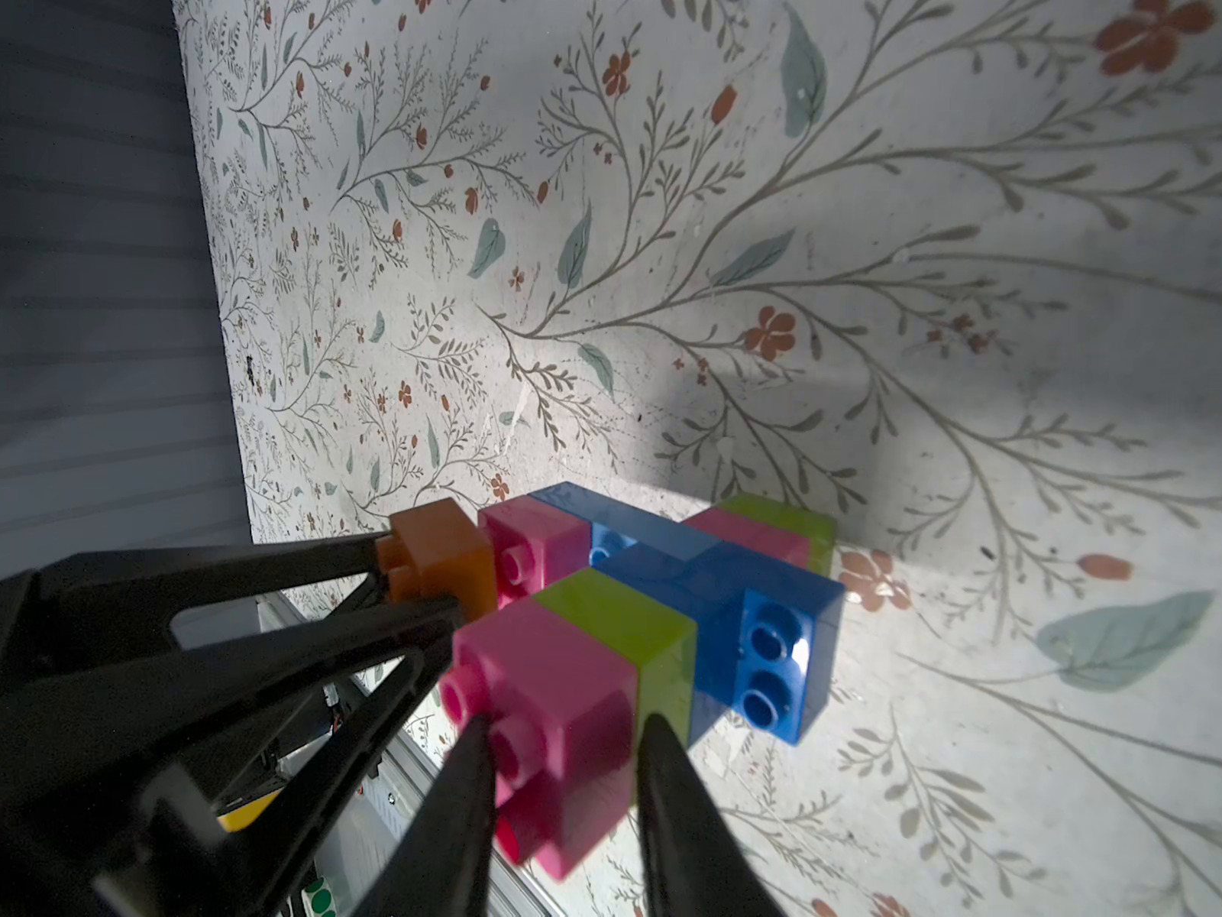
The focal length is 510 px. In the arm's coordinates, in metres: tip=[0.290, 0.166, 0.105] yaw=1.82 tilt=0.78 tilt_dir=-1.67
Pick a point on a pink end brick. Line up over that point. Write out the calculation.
Pink end brick: pixel (746, 533)
Where the gripper would land: (578, 741)
Gap right in the image ≈ -0.004 m
Gap up in the image ≈ 0.017 m
Image right, in the arm's axes = (cos(yaw), sin(yaw)) = (cos(1.82), sin(1.82)) = (-0.247, 0.969)
Image up, in the arm's axes = (-sin(yaw), cos(yaw)) = (-0.969, -0.247)
Move = gap right × image right + gap up × image up = -0.004 × (-0.247, 0.969) + 0.017 × (-0.969, -0.247) = (-0.015, -0.008) m
New position = tip + move = (0.290, 0.166) + (-0.015, -0.008) = (0.275, 0.158) m
Distance to move = √((-0.015)² + (-0.008)²) = 0.017 m
Lined up before moving (within 0.02 m)? 0.017 < 0.02, so yes
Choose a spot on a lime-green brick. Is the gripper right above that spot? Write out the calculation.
Lime-green brick: pixel (650, 635)
Where the gripper would land: (578, 741)
Gap right in the image ≈ 0.005 m
Gap up in the image ≈ 0.015 m
Image right, in the arm's axes = (cos(yaw), sin(yaw)) = (cos(1.82), sin(1.82)) = (-0.247, 0.969)
Image up, in the arm's axes = (-sin(yaw), cos(yaw)) = (-0.969, -0.247)
Move = gap right × image right + gap up × image up = 0.005 × (-0.247, 0.969) + 0.015 × (-0.969, -0.247) = (-0.016, 0.001) m
New position = tip + move = (0.290, 0.166) + (-0.016, 0.001) = (0.274, 0.167) m
Distance to move = √((-0.016)² + 0.001²) = 0.016 m
Lined up (within 0.02 m)? 0.016 < 0.02, so yes
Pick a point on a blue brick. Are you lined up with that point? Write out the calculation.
Blue brick: pixel (624, 526)
Where the gripper would land: (578, 741)
Gap right in the image ≈ -0.028 m (measured parallel to the ground, though from here the point appears right of the landing spot)
Gap up in the image ≈ 0.019 m
Image right, in the arm's axes = (cos(yaw), sin(yaw)) = (cos(1.82), sin(1.82)) = (-0.247, 0.969)
Image up, in the arm's axes = (-sin(yaw), cos(yaw)) = (-0.969, -0.247)
Move = gap right × image right + gap up × image up = -0.028 × (-0.247, 0.969) + 0.019 × (-0.969, -0.247) = (-0.011, -0.032) m
New position = tip + move = (0.290, 0.166) + (-0.011, -0.032) = (0.279, 0.134) m
Distance to move = √((-0.011)² + (-0.032)²) = 0.034 m
Lined up (within 0.02 m)? 0.034 ≥ 0.02, so no
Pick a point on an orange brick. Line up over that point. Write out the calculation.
Orange brick: pixel (436, 555)
Where the gripper would land: (578, 741)
Gap right in the image ≈ -0.050 m
Gap up in the image ≈ 0.018 m
Image right, in the arm's axes = (cos(yaw), sin(yaw)) = (cos(1.82), sin(1.82)) = (-0.247, 0.969)
Image up, in the arm's axes = (-sin(yaw), cos(yaw)) = (-0.969, -0.247)
Move = gap right × image right + gap up × image up = -0.050 × (-0.247, 0.969) + 0.018 × (-0.969, -0.247) = (-0.005, -0.053) m
New position = tip + move = (0.290, 0.166) + (-0.005, -0.053) = (0.285, 0.113) m
Distance to move = √((-0.005)² + (-0.053)²) = 0.053 m
Lined up before moving (within 0.02 m)? 0.053 ≥ 0.02, so no
